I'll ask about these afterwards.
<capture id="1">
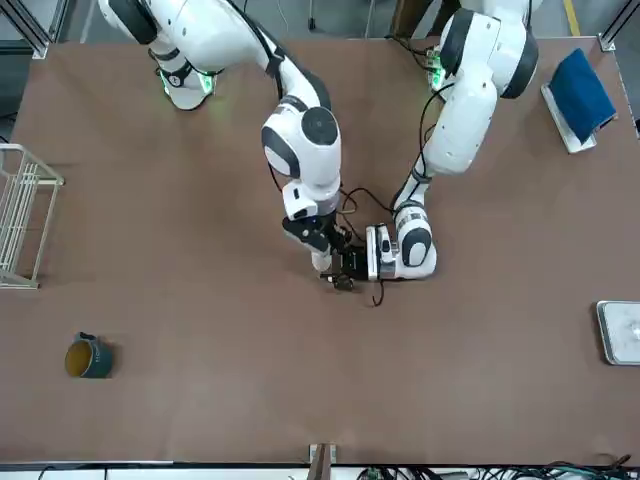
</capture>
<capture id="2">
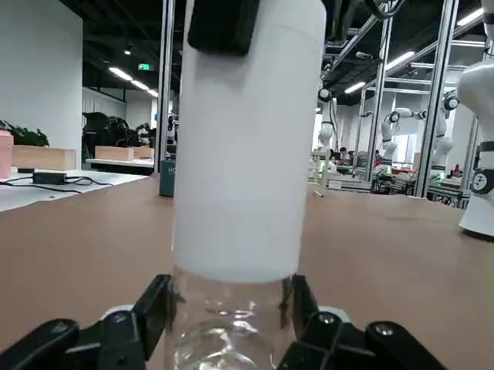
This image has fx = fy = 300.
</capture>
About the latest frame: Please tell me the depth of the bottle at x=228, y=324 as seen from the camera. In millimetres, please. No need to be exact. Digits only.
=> 130
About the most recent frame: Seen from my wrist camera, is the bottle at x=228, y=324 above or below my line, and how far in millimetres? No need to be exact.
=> down: 5
